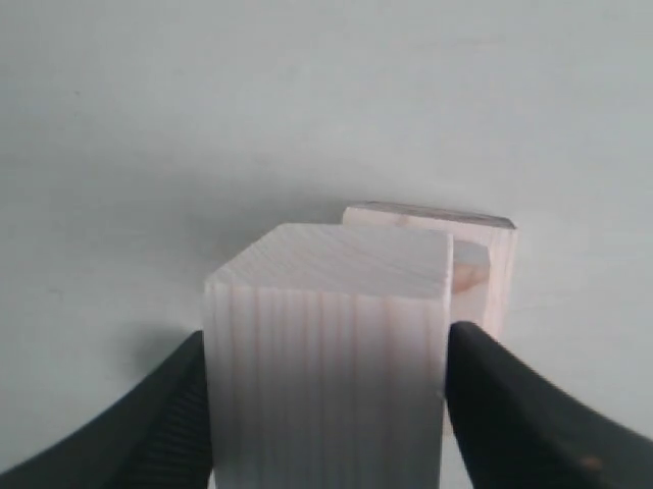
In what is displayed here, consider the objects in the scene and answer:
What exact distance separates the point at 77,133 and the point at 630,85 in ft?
1.213

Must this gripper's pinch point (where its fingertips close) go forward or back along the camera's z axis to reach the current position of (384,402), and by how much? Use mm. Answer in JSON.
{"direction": "back", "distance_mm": 23}

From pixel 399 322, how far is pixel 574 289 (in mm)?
237

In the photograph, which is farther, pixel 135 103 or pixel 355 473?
pixel 135 103

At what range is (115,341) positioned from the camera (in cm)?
38.5

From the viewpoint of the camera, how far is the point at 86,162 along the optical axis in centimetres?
38.3

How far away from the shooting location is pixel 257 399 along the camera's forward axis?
3.96 inches

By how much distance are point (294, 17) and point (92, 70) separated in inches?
6.34

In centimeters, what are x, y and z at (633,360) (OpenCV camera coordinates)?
(17.3, 7.6, 28.5)

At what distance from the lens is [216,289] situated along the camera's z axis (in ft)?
0.322

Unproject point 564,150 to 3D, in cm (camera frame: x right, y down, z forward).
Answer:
(13.6, -4.3, 28.8)

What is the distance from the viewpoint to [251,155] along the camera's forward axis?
0.344 m

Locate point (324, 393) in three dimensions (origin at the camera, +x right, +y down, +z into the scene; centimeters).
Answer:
(0.0, 3.3, 9.8)

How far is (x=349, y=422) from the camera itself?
0.323 feet

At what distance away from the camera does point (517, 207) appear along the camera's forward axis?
297 mm

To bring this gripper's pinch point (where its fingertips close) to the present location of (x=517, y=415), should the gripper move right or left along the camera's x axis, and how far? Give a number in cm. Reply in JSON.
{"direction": "right", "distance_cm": 2.9}

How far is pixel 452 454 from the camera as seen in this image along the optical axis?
0.319 metres

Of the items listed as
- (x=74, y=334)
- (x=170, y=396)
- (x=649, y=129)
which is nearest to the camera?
(x=170, y=396)

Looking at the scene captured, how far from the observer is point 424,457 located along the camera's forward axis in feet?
0.320

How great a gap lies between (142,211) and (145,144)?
0.161 ft

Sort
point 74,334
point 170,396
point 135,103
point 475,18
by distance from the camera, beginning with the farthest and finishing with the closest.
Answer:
point 74,334
point 135,103
point 475,18
point 170,396

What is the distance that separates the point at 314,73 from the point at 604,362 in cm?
24.5

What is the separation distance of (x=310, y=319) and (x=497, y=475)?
43mm

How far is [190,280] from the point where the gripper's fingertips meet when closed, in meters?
0.262

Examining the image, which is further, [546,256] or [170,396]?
[546,256]

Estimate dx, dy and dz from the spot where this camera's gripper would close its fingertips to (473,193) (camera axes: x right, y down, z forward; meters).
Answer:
(0.088, -0.053, 0.183)

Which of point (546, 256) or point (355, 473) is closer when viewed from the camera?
point (355, 473)
